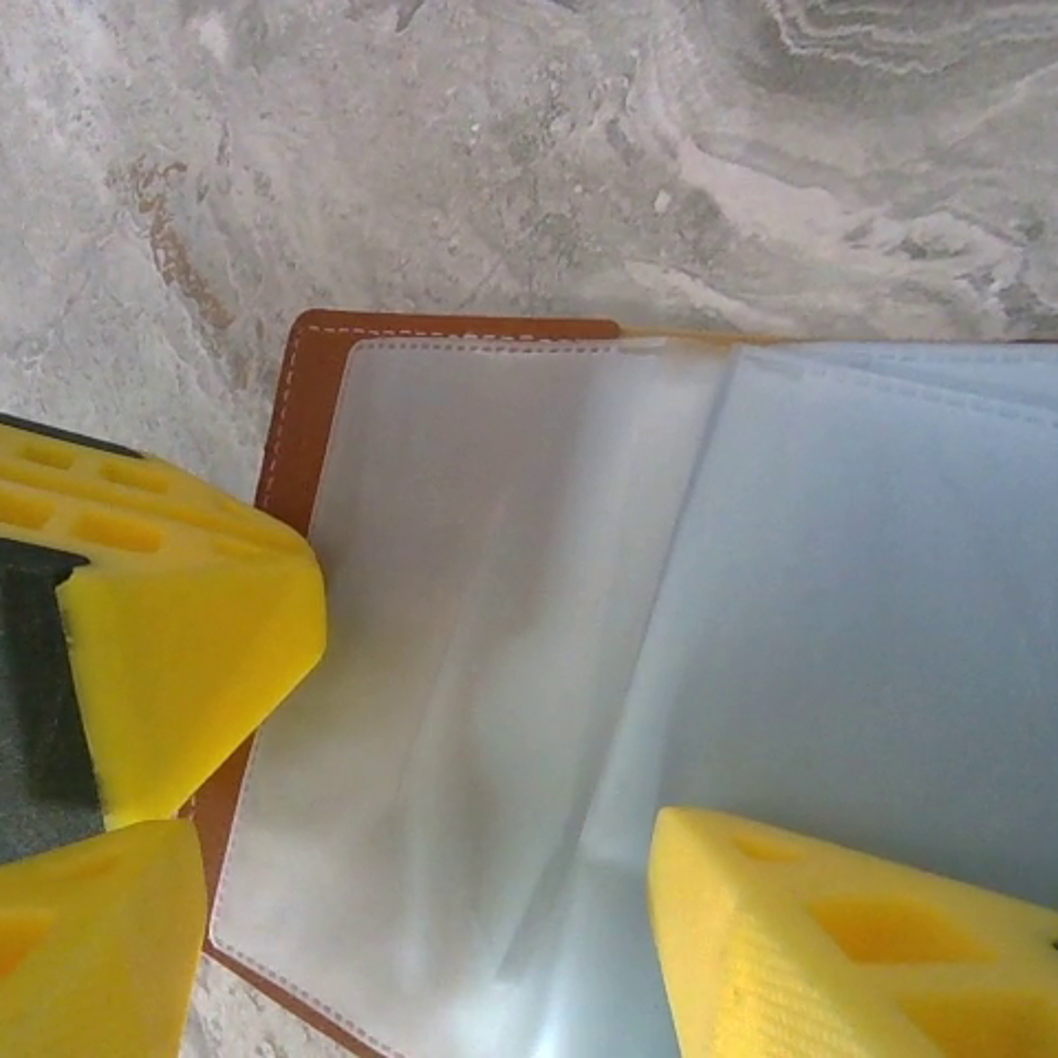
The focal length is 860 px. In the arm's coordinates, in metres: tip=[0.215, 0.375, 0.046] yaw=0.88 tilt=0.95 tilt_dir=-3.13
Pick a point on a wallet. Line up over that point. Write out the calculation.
Wallet: at (785, 585)
Where the gripper would land: (558, 833)
Gap right in the image ~ 0.033 m
Gap up in the image ~ 0.029 m
Image right, in the arm's axes = (cos(yaw), sin(yaw)) = (cos(0.88), sin(0.88)) = (0.637, 0.771)
Image up, in the arm's axes = (-sin(yaw), cos(yaw)) = (-0.771, 0.637)
Move = gap right * image right + gap up * image up = 0.033 * (0.637, 0.771) + 0.029 * (-0.771, 0.637) = (-0.001, 0.044) m
Target = tip + move = (0.215, 0.375) + (-0.001, 0.044) = (0.214, 0.419) m
Distance to move = sqrt((-0.001)**2 + 0.044**2) = 0.044 m
Lined up before the move (within 0.02 m)? 0.044 >= 0.02, so no
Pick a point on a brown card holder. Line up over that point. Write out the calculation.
Brown card holder: at (325, 336)
Where the gripper would land: (558, 833)
Gap right in the image ~ -0.039 m
Gap up in the image ~ 0.082 m
Image right, in the arm's axes = (cos(yaw), sin(yaw)) = (cos(0.88), sin(0.88)) = (0.637, 0.771)
Image up, in the arm's axes = (-sin(yaw), cos(yaw)) = (-0.771, 0.637)
Move = gap right * image right + gap up * image up = -0.039 * (0.637, 0.771) + 0.082 * (-0.771, 0.637) = (-0.088, 0.022) m
Target = tip + move = (0.215, 0.375) + (-0.088, 0.022) = (0.127, 0.397) m
Distance to move = sqrt((-0.088)**2 + 0.022**2) = 0.091 m
Lined up before the move (within 0.02 m)? 0.091 >= 0.02, so no
